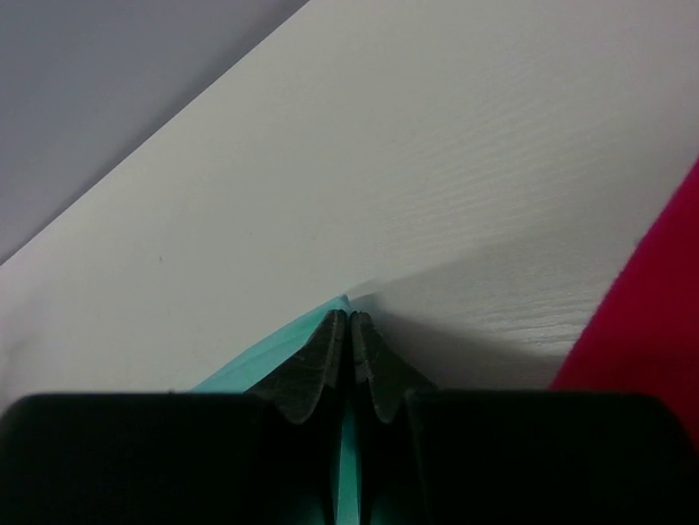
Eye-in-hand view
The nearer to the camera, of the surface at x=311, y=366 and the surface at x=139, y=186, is the surface at x=311, y=366.
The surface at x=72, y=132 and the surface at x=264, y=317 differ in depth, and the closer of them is the surface at x=264, y=317.
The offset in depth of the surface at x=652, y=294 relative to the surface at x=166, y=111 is -19.3 centimetres.
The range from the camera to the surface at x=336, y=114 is 17.5 centimetres.
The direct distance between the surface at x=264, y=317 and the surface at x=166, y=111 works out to 17.6 centimetres.
